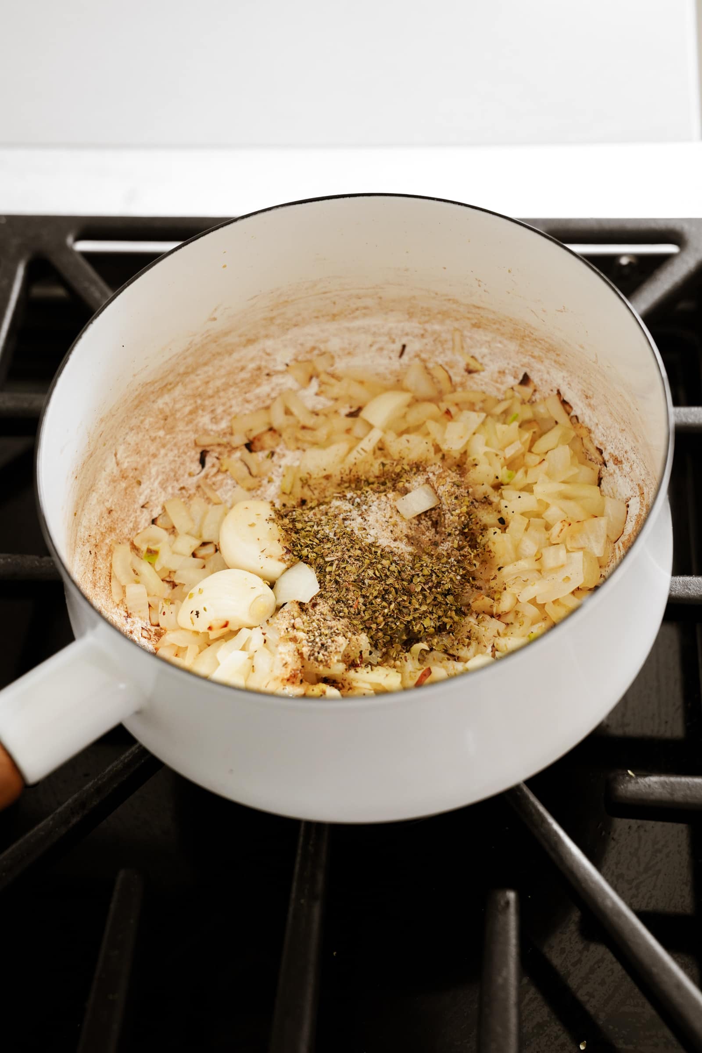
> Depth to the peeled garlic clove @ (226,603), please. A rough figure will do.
The distance between the lens and the peeled garlic clove @ (226,603) is 16 in.
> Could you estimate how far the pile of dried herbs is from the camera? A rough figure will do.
The pile of dried herbs is at a depth of 16 in.
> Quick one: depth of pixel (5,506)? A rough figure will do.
Pixel (5,506) sits 17 in from the camera.
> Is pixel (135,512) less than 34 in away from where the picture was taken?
yep
